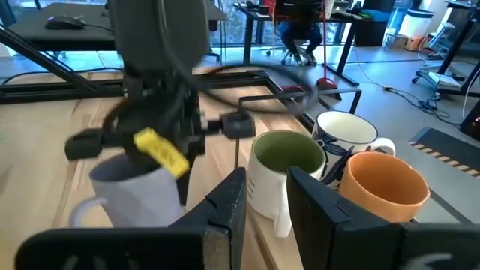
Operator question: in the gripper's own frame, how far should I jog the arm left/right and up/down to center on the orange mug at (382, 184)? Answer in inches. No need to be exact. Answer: To line the gripper up with the orange mug at (382, 184) in its own frame, it should move 7 inches to the right and 5 inches down.
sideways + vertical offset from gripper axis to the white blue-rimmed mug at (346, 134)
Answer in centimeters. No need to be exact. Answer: The sideways and vertical offset from the gripper's axis to the white blue-rimmed mug at (346, 134) is 13 centimeters to the right and 6 centimeters down.
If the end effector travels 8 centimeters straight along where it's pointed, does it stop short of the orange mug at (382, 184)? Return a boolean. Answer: true
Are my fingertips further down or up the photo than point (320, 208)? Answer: The fingertips are further up in the photo.
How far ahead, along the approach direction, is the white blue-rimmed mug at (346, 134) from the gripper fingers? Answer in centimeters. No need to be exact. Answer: 21 centimeters ahead.
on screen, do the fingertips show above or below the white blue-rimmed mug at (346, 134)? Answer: In the picture, the fingertips are below the white blue-rimmed mug at (346, 134).
